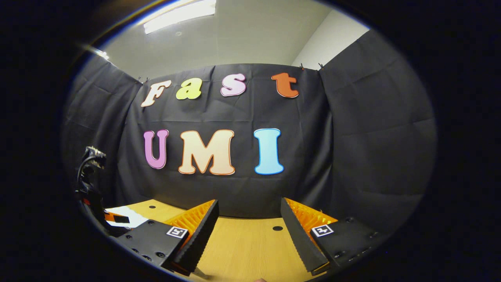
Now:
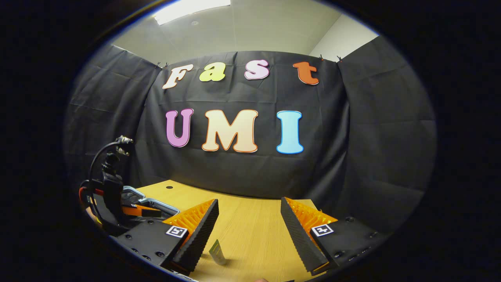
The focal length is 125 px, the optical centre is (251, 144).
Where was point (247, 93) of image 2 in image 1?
[223, 111]
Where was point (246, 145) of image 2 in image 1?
[223, 167]
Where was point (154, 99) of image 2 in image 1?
[133, 117]
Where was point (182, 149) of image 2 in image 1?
[161, 170]
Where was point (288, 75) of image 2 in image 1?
[266, 89]
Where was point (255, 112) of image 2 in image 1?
[231, 133]
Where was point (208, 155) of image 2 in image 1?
[186, 177]
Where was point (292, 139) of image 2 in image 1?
[271, 159]
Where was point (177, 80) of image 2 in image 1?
[155, 97]
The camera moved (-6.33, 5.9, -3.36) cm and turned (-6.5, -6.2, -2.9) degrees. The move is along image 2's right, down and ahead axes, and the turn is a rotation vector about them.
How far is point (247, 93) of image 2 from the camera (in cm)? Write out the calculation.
Match in image 1: (223, 111)
Lens distortion: too large to triangulate
Estimated depth ≈ 81.1 cm
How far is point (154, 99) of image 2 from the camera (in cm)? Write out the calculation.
Match in image 1: (133, 117)
Lens distortion: too large to triangulate
Estimated depth ≈ 87.9 cm
